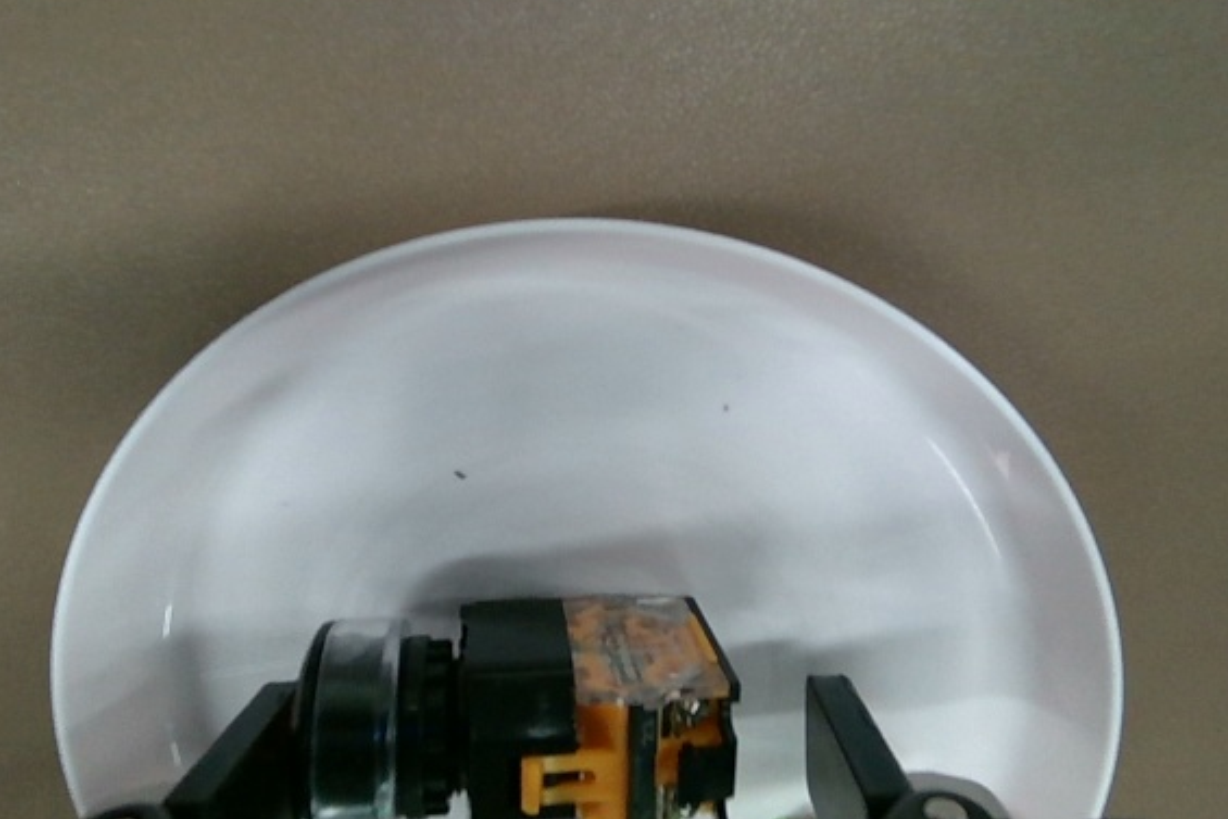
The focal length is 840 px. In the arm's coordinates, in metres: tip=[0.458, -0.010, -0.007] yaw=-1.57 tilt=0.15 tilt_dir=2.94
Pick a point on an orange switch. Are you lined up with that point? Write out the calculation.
Orange switch: at (544, 722)
Spot straight below the gripper: (557, 693)
Error right in the image ≈ 0.001 m
Error up in the image ≈ 0.019 m (as if seen from straight overhead; perspective puts the point's pixel below the landing spot)
Image right, in the arm's axes = (cos(yaw), sin(yaw)) = (cos(-1.57), sin(-1.57)) = (0.001, -1.000)
Image up, in the arm's axes = (-sin(yaw), cos(yaw)) = (1.000, 0.001)
Move = error right × image right + error up × image up = 0.001 × (0.001, -1.000) + 0.019 × (1.000, 0.001) = (0.019, -0.001) m
New position = tip + move = (0.458, -0.010) + (0.019, -0.001) = (0.477, -0.011) m
Distance to move = √(0.019² + (-0.001)²) = 0.019 m
Lined up (within 0.02 m)? 0.019 < 0.02, so yes
